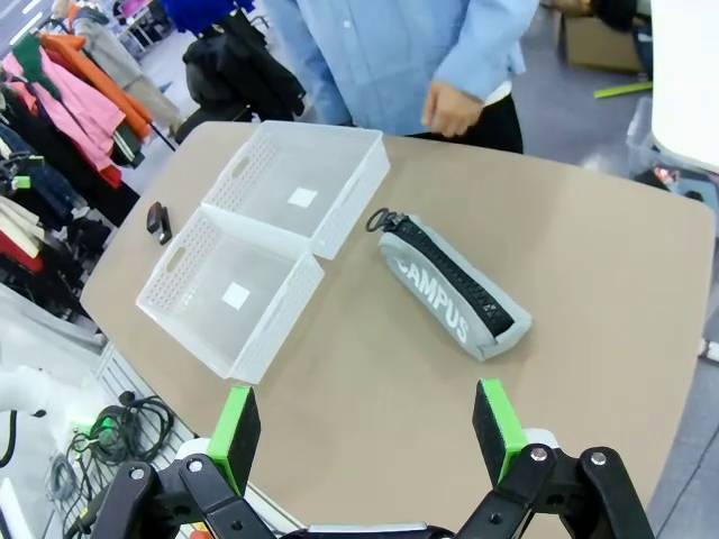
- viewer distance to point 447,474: 16 in
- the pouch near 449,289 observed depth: 17 in
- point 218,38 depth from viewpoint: 79 in
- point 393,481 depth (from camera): 17 in
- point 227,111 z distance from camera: 86 in
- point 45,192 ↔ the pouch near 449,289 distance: 79 in
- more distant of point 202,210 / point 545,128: point 545,128
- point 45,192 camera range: 61 in
